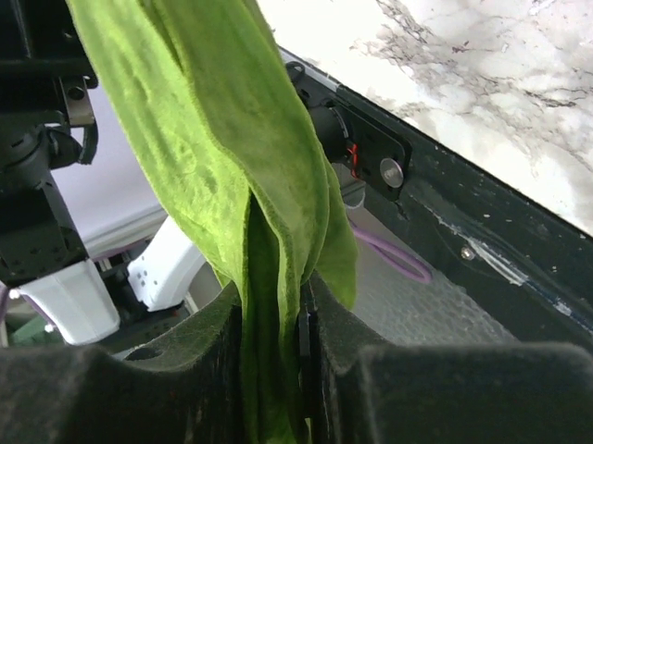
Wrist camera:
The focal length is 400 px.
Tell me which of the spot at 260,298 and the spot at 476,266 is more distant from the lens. That would be the spot at 476,266.
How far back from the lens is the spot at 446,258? About 37.1 cm from the camera.
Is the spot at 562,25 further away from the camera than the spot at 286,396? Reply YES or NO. YES.
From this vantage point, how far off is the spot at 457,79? Estimated at 28.4 cm.
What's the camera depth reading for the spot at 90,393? Maybe 3.2 cm.
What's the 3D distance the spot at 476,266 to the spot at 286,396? That's roughly 28.5 cm.
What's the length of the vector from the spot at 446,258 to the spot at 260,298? Just about 29.9 cm.
